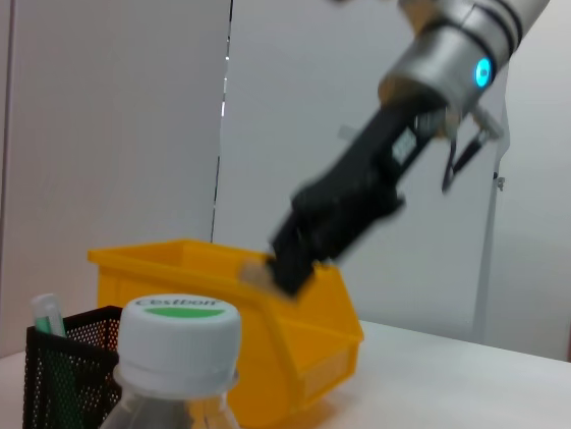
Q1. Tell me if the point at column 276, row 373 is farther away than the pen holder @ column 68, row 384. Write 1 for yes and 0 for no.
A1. 1

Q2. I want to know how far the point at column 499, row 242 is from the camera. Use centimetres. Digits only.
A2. 225.8

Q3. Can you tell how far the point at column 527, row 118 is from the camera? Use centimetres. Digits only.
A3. 221.2

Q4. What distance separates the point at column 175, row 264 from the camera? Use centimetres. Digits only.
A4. 64.3

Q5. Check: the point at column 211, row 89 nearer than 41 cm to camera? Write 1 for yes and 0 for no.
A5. 0

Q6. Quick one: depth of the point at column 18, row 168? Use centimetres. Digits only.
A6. 59.3

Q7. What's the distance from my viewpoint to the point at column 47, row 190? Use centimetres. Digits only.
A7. 62.9

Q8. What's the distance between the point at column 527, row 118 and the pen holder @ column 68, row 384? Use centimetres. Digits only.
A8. 215.2

